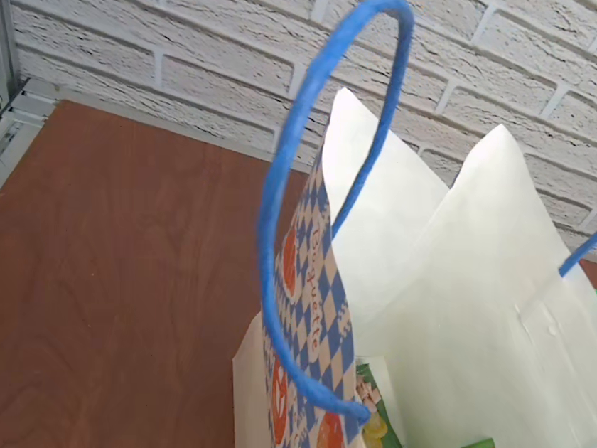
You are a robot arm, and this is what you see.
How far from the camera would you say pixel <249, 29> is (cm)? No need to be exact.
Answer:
Around 57 cm.
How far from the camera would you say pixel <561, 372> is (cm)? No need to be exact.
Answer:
Around 21 cm.
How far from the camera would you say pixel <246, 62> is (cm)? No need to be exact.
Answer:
Around 59 cm.
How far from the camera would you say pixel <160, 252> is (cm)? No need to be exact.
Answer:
Around 50 cm.
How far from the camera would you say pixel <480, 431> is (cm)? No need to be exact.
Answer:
Around 29 cm.
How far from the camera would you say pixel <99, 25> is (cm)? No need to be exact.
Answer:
Around 59 cm.
